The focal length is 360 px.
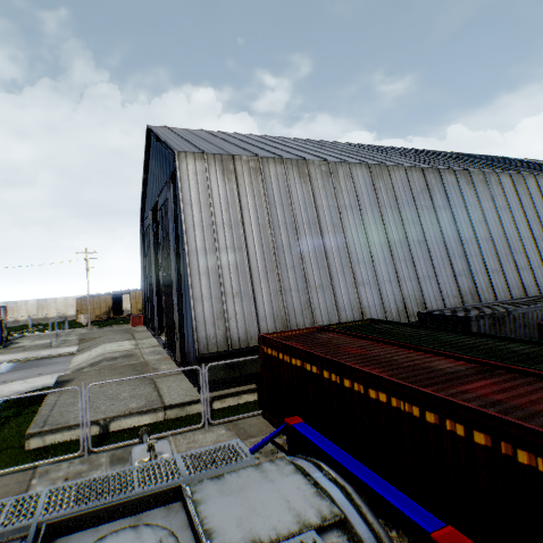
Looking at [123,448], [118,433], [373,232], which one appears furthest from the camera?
[373,232]

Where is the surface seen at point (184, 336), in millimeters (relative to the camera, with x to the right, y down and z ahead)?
(-4633, 3422, 19419)

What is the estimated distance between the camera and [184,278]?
733 inches

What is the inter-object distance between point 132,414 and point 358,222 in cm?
1459

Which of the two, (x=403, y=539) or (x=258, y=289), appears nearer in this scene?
(x=403, y=539)

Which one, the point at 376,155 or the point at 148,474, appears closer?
the point at 148,474

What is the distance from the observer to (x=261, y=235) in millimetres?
17889

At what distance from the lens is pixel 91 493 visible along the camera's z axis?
4081 mm

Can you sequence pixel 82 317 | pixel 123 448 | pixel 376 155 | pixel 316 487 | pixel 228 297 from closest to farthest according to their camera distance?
pixel 316 487, pixel 123 448, pixel 228 297, pixel 376 155, pixel 82 317

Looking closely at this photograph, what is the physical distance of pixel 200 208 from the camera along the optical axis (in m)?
17.0

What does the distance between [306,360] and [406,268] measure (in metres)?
12.8

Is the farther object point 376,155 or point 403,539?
point 376,155

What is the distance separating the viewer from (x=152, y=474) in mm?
4401

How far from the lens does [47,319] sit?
2099 inches

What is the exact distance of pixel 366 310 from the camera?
19131 millimetres

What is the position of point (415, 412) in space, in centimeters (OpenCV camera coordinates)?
(258, 253, 677)

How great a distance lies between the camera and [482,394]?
650cm

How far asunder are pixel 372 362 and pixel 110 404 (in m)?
10.7

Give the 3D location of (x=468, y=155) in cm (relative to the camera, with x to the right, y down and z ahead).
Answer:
(2137, -1273, 3939)

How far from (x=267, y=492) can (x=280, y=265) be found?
46.5ft

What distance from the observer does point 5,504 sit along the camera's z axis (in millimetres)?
3962

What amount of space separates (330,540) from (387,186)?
2123 centimetres

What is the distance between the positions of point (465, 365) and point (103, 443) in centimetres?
1136
